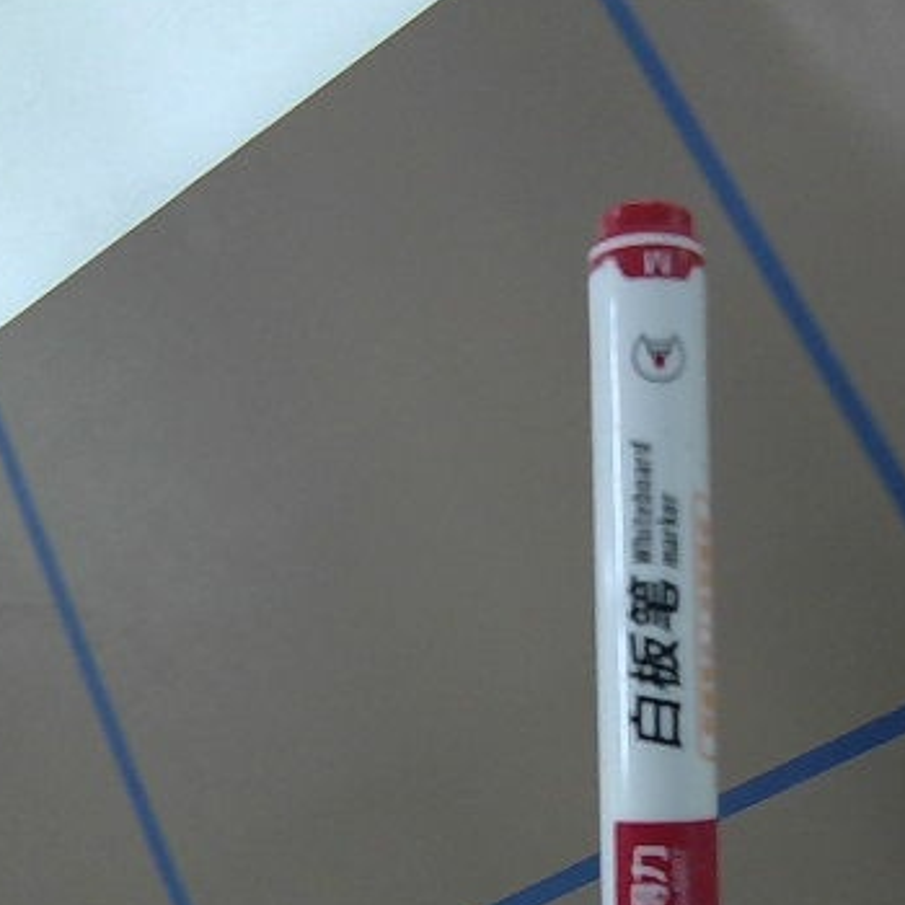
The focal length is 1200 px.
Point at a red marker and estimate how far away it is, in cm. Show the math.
Position in the image: (647, 301)
Opposite edges: (599, 706), (716, 703)
Size in the image = √((716 − 599)² + (706 − 703)²) = 117 px
True size ≈ 1.5 cm
Distance = focal length × true size / size in the image = 1200 × 1.5 / 117 = 15.4 cm
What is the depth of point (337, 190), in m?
0.56
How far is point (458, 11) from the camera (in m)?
0.54
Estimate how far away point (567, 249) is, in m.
0.52
